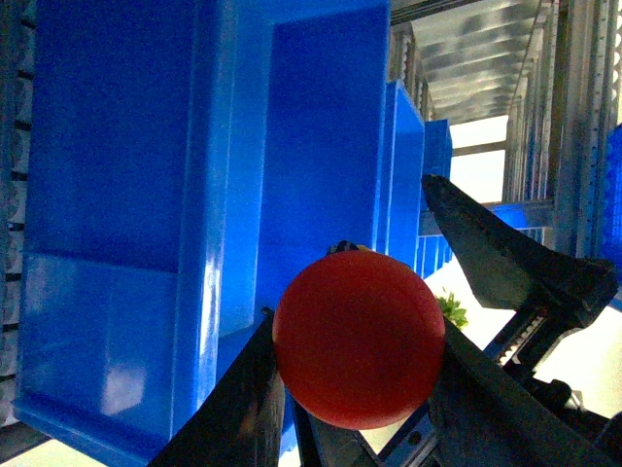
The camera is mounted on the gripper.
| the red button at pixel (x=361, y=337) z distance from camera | 79 millimeters |
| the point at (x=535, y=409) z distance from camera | 64 millimeters |
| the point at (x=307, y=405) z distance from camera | 80 millimeters |
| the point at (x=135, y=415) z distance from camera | 211 millimeters |
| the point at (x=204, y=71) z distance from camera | 190 millimeters |
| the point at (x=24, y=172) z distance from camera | 270 millimeters |
